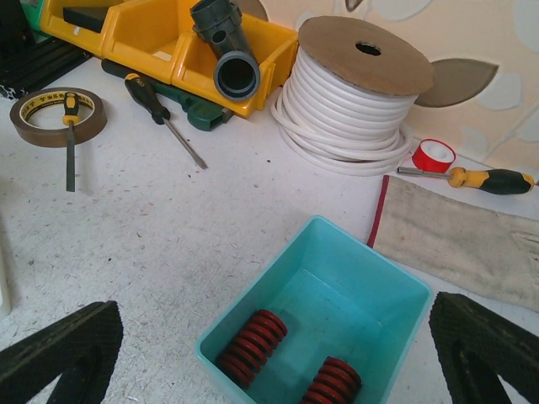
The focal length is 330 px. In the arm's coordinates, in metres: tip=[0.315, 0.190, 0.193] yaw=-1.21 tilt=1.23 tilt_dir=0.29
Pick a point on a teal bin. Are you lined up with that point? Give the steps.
Teal bin: at (349, 306)
Where the gripper would land if lowered straight down: (236, 400)
Error right in the image: about 0.101 m
Error up in the image: about 0.093 m
Image right, in the arm's axes = (cos(yaw), sin(yaw)) = (cos(-1.21), sin(-1.21)) = (0.353, -0.936)
Image up, in the arm's axes = (-sin(yaw), cos(yaw)) = (0.936, 0.353)
Move = error right * image right + error up * image up = 0.101 * (0.353, -0.936) + 0.093 * (0.936, 0.353) = (0.123, -0.062) m
Target = tip + move = (0.315, 0.190) + (0.123, -0.062) = (0.438, 0.128) m
Distance to move = sqrt(0.123^2 + (-0.062)^2) = 0.138 m
Lined up (within 0.02 m)? 0.138 >= 0.02, so no
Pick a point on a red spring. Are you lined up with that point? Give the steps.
Red spring: at (244, 357)
Where the gripper would land if lowered straight down: (236, 400)
Error right in the image: about 0.007 m
Error up in the image: about 0.035 m
Image right, in the arm's axes = (cos(yaw), sin(yaw)) = (cos(-1.21), sin(-1.21)) = (0.353, -0.936)
Image up, in the arm's axes = (-sin(yaw), cos(yaw)) = (0.936, 0.353)
Move = error right * image right + error up * image up = 0.007 * (0.353, -0.936) + 0.035 * (0.936, 0.353) = (0.035, 0.006) m
Target = tip + move = (0.315, 0.190) + (0.035, 0.006) = (0.350, 0.196) m
Distance to move = sqrt(0.035^2 + 0.006^2) = 0.036 m
Lined up (within 0.02 m)? 0.036 >= 0.02, so no
